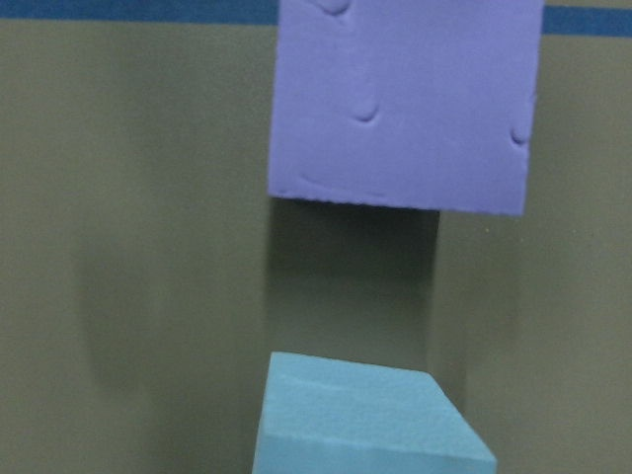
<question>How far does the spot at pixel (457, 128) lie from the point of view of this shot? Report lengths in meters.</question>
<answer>Approx. 0.104 m</answer>
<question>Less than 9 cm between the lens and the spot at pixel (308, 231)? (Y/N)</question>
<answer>N</answer>
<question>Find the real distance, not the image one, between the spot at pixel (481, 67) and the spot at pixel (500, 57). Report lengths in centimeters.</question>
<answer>Approx. 0.5 cm</answer>
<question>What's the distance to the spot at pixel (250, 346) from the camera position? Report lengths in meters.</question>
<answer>Approx. 0.165 m</answer>
